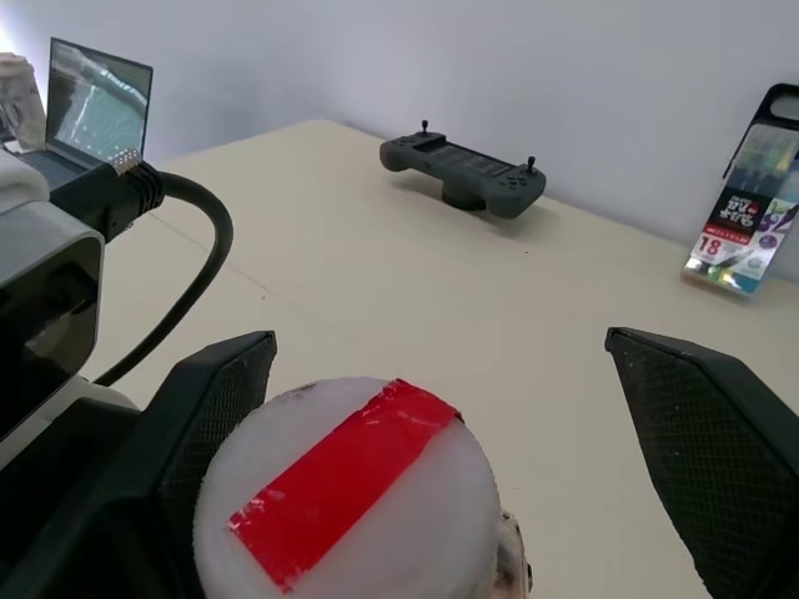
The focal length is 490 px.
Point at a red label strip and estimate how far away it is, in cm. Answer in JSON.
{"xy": [290, 524], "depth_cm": 6.1}
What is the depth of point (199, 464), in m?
0.065
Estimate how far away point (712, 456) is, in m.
0.070
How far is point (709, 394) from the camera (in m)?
0.071
